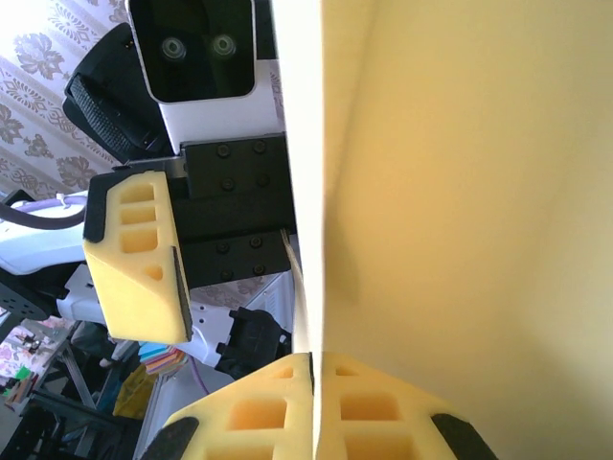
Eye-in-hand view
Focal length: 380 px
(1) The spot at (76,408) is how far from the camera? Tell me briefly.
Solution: Roughly 272.7 centimeters.
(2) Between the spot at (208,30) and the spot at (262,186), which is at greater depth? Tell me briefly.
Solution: the spot at (262,186)
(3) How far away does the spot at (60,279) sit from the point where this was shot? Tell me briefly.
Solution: Its depth is about 41.9 centimeters.
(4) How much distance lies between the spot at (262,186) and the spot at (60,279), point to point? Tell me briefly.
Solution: My estimate is 36.6 centimeters.
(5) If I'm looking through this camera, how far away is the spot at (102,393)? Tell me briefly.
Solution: Close to 312.2 centimeters.
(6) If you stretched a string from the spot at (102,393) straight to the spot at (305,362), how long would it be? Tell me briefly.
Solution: About 375.7 centimeters apart.
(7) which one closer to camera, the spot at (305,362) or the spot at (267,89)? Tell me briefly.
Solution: The nearer one is the spot at (305,362).
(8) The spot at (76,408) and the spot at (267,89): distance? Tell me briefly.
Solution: Around 337.6 centimeters, point to point.
